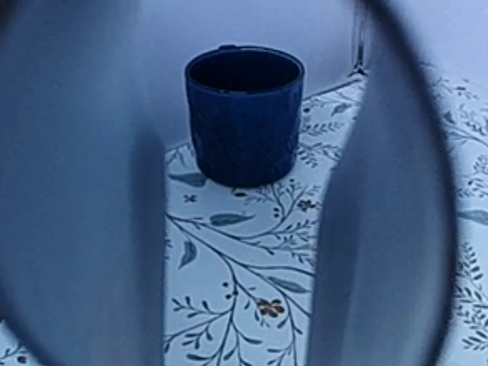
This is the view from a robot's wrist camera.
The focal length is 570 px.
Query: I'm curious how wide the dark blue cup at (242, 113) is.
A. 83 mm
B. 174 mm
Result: A.
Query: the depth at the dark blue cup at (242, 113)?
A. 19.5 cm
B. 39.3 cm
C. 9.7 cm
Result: B.
